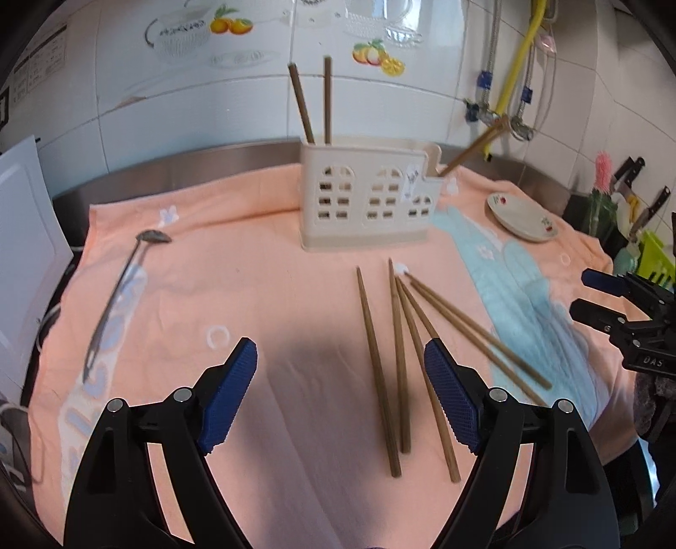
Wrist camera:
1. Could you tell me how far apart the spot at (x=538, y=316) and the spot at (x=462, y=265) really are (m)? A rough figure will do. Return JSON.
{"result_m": 0.14}
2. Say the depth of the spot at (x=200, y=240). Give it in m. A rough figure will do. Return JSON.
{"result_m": 0.33}
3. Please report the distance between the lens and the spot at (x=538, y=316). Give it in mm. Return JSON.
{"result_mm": 282}
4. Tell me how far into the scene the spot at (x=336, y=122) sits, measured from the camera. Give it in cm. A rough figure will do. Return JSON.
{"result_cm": 39}
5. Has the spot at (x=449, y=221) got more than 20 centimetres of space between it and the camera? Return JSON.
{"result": true}
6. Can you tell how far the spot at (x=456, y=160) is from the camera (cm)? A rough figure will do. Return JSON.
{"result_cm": 30}
